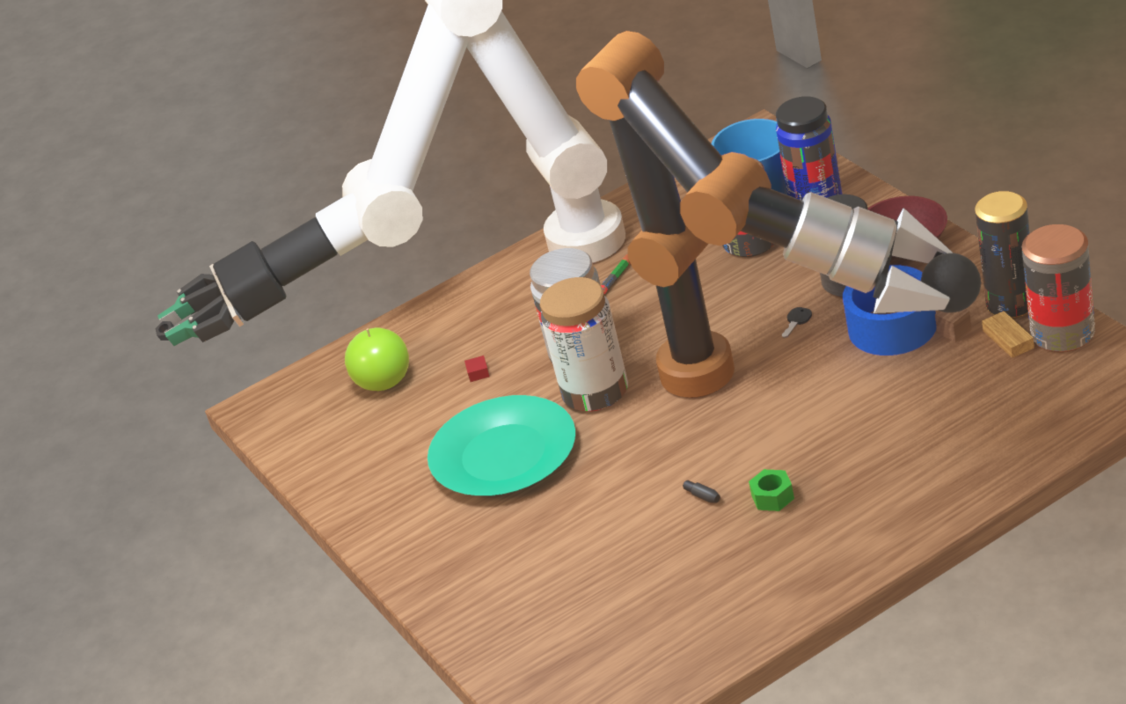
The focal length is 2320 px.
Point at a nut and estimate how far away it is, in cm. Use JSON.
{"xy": [771, 483], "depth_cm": 232.5}
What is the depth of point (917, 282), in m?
2.165
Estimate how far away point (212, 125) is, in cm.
495.2
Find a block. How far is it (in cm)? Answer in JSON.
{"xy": [954, 324], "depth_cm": 243.9}
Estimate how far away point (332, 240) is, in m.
2.560
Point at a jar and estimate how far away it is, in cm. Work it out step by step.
Location: (807, 148)
Opposite edges: (780, 152), (834, 143)
Span in pixels = sqrt((834 - 780)**2 + (152 - 143)**2) = 55 px
Actual span ~ 6.1 cm
Distance from the camera = focal length * actual span / span in pixels = 2320 * 6.1 / 55 = 257.3 cm
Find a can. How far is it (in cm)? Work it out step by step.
Location: (1058, 288)
Opposite edges: (1053, 224), (1063, 351)
Span in pixels = sqrt((1063 - 1053)**2 + (351 - 224)**2) = 127 px
Actual span ~ 13.4 cm
Distance from the camera = focal length * actual span / span in pixels = 2320 * 13.4 / 127 = 244.8 cm
